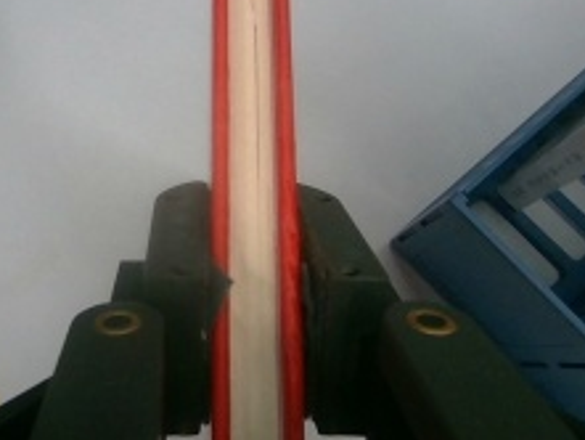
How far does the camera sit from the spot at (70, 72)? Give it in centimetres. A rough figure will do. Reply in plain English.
The camera sees the spot at (70, 72) at a depth of 33 cm.
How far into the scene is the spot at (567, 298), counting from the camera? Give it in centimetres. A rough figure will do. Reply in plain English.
The spot at (567, 298) is at a depth of 33 cm.
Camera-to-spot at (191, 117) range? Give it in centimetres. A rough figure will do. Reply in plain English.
The distance from the camera to the spot at (191, 117) is 34 cm.
